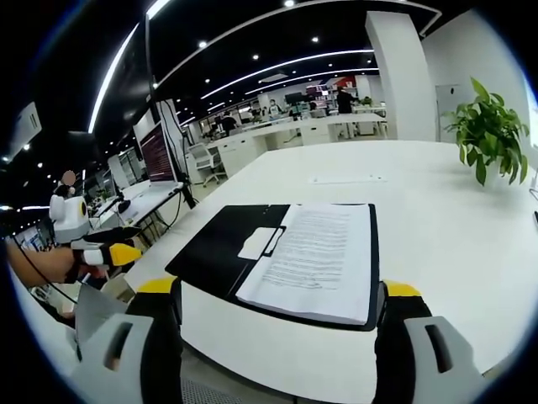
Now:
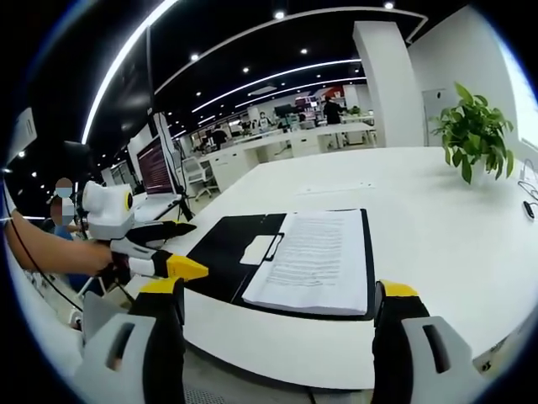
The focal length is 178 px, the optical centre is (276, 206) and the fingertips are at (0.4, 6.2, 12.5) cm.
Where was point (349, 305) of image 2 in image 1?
[349, 315]
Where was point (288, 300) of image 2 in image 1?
[285, 302]
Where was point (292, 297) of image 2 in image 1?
[289, 299]
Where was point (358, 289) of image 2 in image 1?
[360, 295]
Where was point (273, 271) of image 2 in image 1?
[271, 269]
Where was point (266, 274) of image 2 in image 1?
[263, 272]
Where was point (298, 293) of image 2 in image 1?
[295, 295]
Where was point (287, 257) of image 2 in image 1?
[287, 253]
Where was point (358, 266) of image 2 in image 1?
[362, 269]
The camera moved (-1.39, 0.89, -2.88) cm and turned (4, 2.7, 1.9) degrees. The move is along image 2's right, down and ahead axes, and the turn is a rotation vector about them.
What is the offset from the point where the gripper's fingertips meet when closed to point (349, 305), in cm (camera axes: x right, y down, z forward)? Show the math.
Same point in image 1: (349, 315)
Lens distortion: too large to triangulate
Depth by eye ≈ 21.9 cm
Right of the camera ≈ 11.0 cm
Down from the camera ≈ 14.9 cm
From the fingertips = (right, down, depth) - fingertips = (11.0, 14.9, 21.9) - (0.4, 6.2, 12.5) = (10.6, 8.7, 9.4) cm
Between the fingers? no
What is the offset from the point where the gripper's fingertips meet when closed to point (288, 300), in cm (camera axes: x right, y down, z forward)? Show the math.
Same point in image 1: (285, 302)
Lens distortion: small
Corrected for the turn = (285, 302) rotated by (-4, -2.7, -1.9) degrees = (280, 318)
Parallax in y = 318 - 300 = 18 px
Pixels from centre = 318 - 206 = 112 px
Depth = (focal length · move down - pixels from centre · move ahead) / parallax = (178 · 0.89 - 112 · (-2.88)) / 18 = (158.42 - (-322.56)) / 18 = 480.98 / 18 = 26.7 cm
Right of the camera ≈ 2.1 cm
Down from the camera ≈ 15.7 cm
From the fingertips = (right, down, depth) - fingertips = (2.1, 15.7, 26.7) - (0.4, 6.2, 12.5) = (1.7, 9.5, 14.2) cm
Between the fingers? no
